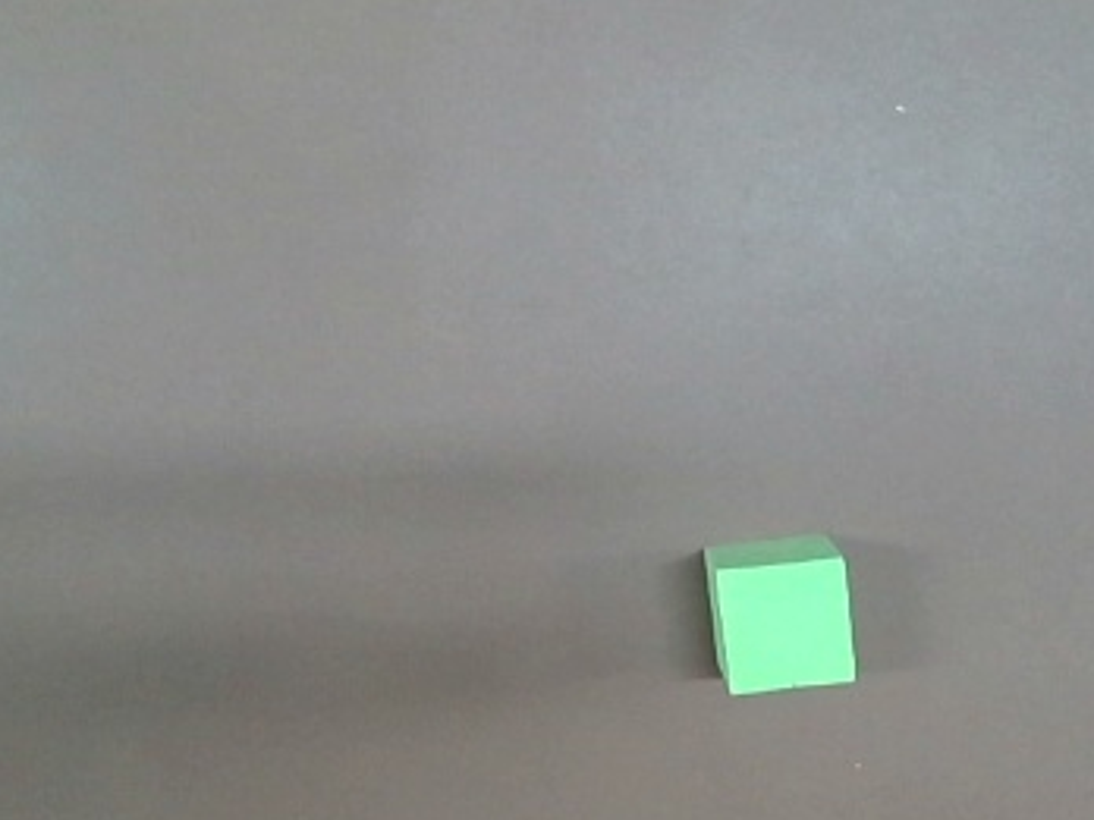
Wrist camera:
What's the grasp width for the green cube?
6.0 cm
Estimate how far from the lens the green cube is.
55.6 cm
